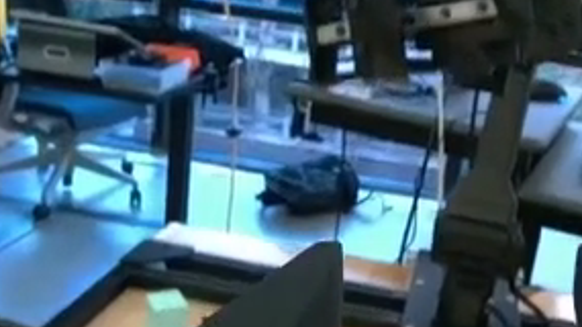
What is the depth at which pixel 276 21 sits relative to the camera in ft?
11.566

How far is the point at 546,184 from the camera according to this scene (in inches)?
40.18

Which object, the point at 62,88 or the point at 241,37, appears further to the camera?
the point at 241,37

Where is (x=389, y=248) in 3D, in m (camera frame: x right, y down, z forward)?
(0.417, 0.356, 2.748)

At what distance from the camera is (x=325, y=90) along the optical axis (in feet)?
3.830

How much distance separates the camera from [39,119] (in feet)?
10.118

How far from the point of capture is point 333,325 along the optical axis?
0.314ft

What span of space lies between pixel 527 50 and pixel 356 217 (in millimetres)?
2702

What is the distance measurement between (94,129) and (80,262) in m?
0.733

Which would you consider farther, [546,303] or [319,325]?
[546,303]

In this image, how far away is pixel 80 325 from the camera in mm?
670

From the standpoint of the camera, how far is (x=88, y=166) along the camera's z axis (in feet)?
10.693

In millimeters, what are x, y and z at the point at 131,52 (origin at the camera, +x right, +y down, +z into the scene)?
(-466, -335, 2085)

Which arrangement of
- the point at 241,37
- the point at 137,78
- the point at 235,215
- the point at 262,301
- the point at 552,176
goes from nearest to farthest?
the point at 262,301, the point at 552,176, the point at 137,78, the point at 235,215, the point at 241,37

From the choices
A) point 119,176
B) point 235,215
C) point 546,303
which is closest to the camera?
point 546,303

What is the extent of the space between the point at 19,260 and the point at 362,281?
2140 millimetres

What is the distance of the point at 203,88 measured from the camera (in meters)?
2.296

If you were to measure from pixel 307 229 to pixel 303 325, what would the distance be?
282.0 centimetres

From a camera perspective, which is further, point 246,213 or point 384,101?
point 246,213

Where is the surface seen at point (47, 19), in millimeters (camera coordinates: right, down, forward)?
(-689, -417, 2041)

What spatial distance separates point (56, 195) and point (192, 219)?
69.4cm

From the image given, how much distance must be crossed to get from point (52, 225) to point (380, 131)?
214.6 centimetres

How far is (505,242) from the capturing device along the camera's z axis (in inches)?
24.83
